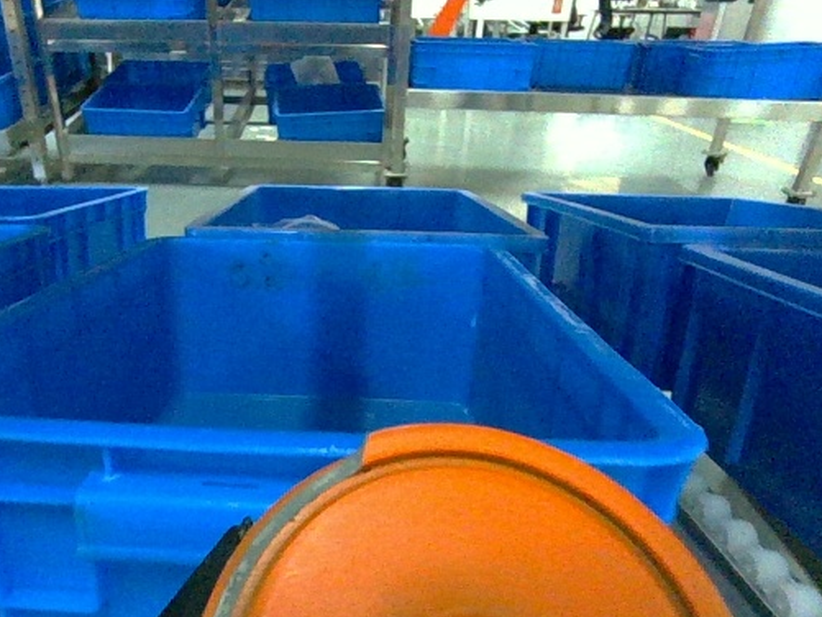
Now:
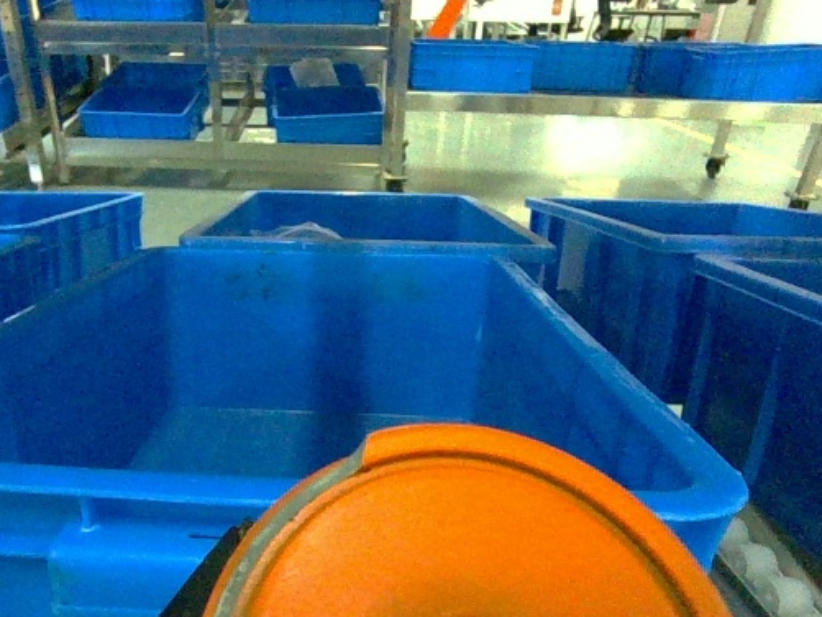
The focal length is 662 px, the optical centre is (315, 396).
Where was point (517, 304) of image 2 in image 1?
[509, 289]
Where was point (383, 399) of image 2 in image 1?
[381, 382]
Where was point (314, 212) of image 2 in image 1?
[315, 206]
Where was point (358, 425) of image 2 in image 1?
[358, 410]
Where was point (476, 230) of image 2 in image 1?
[473, 222]
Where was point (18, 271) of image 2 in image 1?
[29, 260]
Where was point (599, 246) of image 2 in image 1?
[592, 238]
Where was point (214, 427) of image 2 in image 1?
[218, 411]
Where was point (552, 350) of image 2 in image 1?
[540, 329]
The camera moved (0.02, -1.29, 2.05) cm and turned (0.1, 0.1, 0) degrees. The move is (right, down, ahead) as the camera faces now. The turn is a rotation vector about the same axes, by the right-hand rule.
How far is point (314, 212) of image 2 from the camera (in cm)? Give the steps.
Same point in image 1: (315, 206)
Lens distortion: small
Corrected for the turn = (315, 206) rotated by (-0.1, -0.1, 0) degrees = (314, 207)
Disparity in y = 207 − 212 = -5 px, too small to triangulate
Estimated depth ≈ 102.3 cm
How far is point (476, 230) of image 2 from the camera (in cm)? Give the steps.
Same point in image 1: (473, 222)
Lens distortion: small
Corrected for the turn = (473, 222) rotated by (-0.1, -0.1, 0) degrees = (472, 223)
Disparity in y = 223 − 230 = -7 px, too small to triangulate
Estimated depth ≈ 88.7 cm
